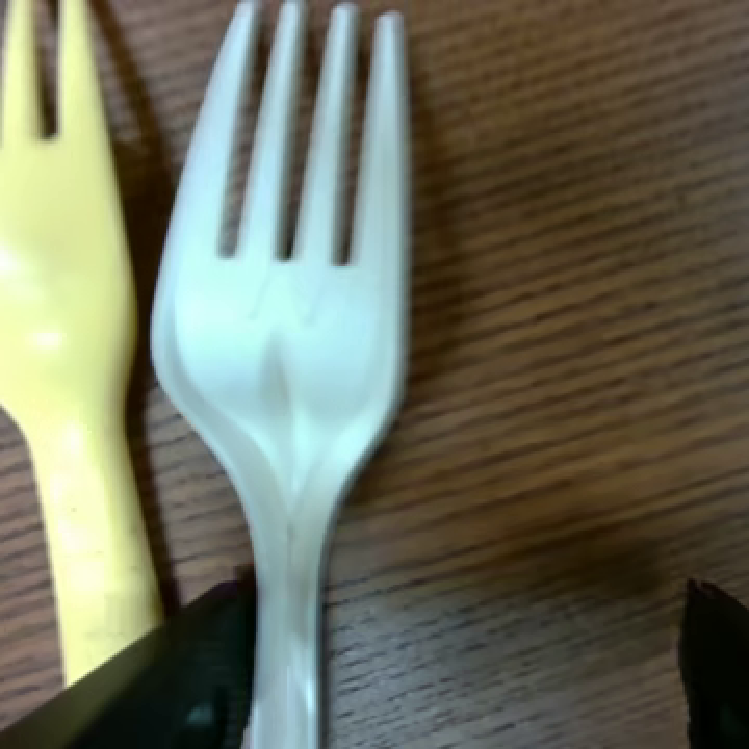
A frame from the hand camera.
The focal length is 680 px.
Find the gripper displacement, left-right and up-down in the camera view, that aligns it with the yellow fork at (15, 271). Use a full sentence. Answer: Move 0.051 m to the left and 0.049 m up to align with the yellow fork at (15, 271).
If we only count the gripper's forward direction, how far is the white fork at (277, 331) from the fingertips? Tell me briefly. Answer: That'd be 0.007 m.
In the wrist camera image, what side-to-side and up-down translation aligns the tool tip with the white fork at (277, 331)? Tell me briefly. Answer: Go 0.023 m to the left and 0.040 m up.
